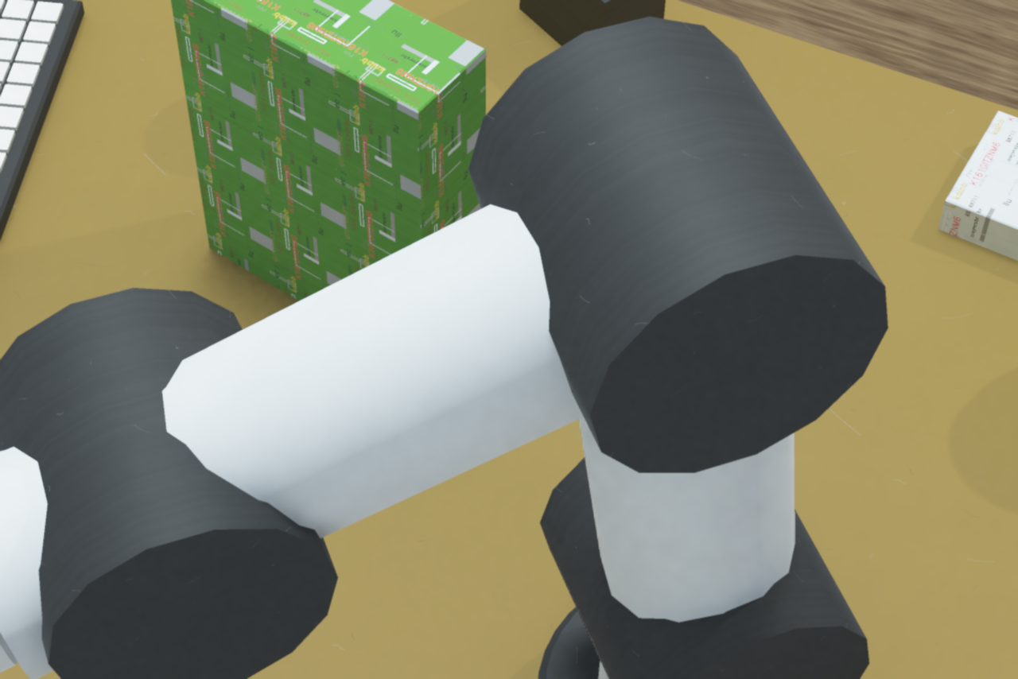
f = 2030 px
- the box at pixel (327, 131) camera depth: 102.7 centimetres
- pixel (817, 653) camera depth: 85.0 centimetres
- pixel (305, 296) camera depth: 115.1 centimetres
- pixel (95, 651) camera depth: 72.7 centimetres
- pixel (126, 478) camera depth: 71.0 centimetres
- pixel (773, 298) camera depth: 64.3 centimetres
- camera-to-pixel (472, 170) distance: 72.0 centimetres
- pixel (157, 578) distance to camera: 70.7 centimetres
